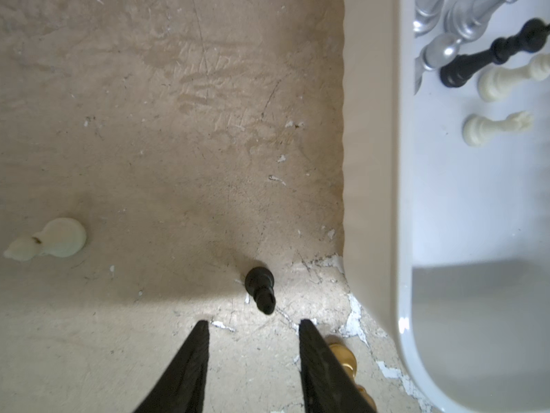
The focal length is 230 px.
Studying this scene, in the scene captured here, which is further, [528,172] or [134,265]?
[528,172]

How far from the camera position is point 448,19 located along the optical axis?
15.2cm

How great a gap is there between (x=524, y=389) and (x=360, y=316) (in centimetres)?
7.1

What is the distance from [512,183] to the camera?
172 millimetres

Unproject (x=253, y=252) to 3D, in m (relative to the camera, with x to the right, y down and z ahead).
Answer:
(-0.014, 0.026, 0.141)

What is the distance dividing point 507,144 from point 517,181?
25mm

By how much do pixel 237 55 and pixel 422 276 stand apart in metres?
0.175

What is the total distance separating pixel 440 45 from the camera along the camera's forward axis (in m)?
0.115

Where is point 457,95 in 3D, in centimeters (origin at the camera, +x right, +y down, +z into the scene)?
(11.7, -6.8, 15.9)

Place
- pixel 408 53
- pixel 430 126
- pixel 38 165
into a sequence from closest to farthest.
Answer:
pixel 408 53
pixel 38 165
pixel 430 126

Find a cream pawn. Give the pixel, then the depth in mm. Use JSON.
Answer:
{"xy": [51, 238], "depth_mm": 102}

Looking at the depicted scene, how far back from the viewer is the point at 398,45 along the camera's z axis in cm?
8.0

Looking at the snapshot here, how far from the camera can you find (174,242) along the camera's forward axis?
0.131m

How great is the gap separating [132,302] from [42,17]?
5.96 inches

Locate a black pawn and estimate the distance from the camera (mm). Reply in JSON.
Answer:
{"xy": [259, 289], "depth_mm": 123}

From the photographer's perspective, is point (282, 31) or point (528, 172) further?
point (528, 172)

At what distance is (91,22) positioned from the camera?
4.53 inches

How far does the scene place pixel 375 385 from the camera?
16.3 centimetres

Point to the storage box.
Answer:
(372, 143)

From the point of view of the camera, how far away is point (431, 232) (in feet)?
0.531
